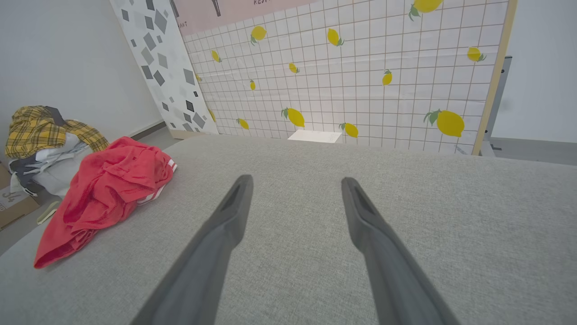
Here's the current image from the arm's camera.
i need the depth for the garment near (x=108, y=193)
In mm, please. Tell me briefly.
The garment near (x=108, y=193) appears at a camera distance of 309 mm.
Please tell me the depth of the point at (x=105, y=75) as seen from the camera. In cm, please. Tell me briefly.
Along the camera's viewing axis, the point at (x=105, y=75) is 165.3 cm out.
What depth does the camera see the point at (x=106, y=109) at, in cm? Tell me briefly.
The point at (x=106, y=109) sits 170.5 cm from the camera.
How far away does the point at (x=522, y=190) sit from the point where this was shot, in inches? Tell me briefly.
The range from the camera to the point at (x=522, y=190) is 9.4 in.
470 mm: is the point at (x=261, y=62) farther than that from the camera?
yes
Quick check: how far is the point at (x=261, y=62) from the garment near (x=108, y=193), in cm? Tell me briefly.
The distance of the point at (x=261, y=62) from the garment near (x=108, y=193) is about 82.2 cm.
